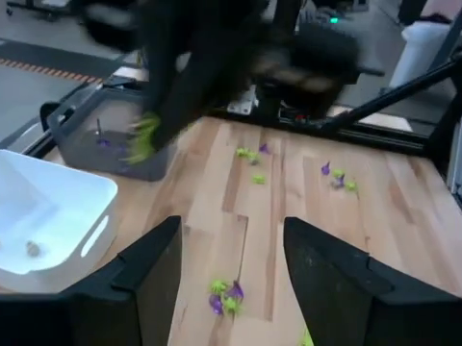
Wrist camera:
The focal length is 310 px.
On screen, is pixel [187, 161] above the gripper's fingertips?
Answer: Yes
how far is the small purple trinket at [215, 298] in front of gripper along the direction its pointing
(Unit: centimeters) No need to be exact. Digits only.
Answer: 20
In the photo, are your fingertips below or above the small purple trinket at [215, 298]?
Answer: Above
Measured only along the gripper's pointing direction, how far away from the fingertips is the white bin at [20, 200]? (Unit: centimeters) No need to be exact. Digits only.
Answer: 30
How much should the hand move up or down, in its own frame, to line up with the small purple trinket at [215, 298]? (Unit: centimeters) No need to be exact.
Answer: 20 down
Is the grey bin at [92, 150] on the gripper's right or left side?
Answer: left
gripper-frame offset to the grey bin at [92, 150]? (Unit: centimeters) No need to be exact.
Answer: 19 to the left, then 7 down, then 38 forward
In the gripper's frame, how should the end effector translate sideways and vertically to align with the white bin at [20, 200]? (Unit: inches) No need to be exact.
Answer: 11 to the left, then 5 down
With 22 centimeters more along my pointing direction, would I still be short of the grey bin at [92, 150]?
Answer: Yes
